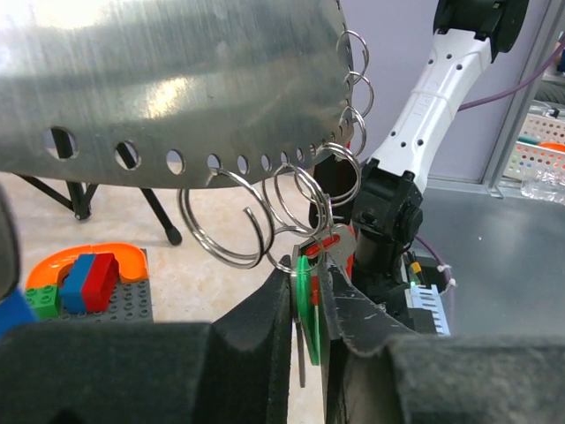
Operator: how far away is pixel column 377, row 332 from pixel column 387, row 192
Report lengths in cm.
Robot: That's roughly 37.4 centimeters.
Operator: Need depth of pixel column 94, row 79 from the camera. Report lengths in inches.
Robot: Roughly 4.0 inches.
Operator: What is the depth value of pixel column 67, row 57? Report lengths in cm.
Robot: Maybe 9.9 centimeters.
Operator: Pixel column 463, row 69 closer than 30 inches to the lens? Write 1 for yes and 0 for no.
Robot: 1
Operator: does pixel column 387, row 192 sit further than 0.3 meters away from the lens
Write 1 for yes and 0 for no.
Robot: 1
